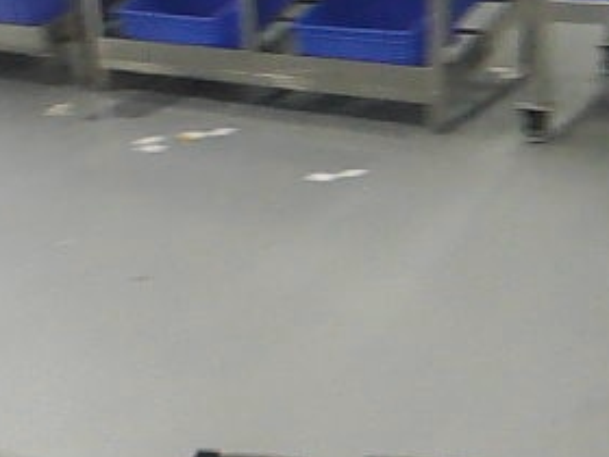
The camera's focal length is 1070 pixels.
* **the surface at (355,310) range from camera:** 2.08 m
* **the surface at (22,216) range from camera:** 2.60 m
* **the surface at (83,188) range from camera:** 2.74 m
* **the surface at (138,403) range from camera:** 1.82 m
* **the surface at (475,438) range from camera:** 1.68 m
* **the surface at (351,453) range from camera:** 1.67 m
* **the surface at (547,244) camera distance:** 2.29 m
